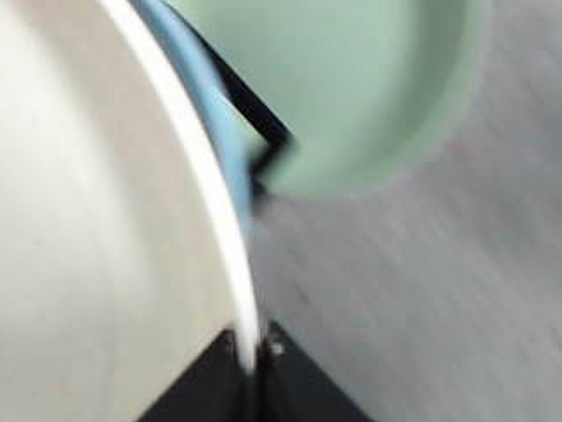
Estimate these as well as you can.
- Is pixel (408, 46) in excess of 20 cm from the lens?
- yes
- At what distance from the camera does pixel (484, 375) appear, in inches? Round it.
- roughly 18 in
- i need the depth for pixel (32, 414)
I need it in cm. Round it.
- roughly 16 cm
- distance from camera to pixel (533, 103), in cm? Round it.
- roughly 58 cm
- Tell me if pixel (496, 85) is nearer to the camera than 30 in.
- yes
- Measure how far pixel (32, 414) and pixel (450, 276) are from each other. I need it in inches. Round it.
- roughly 14 in
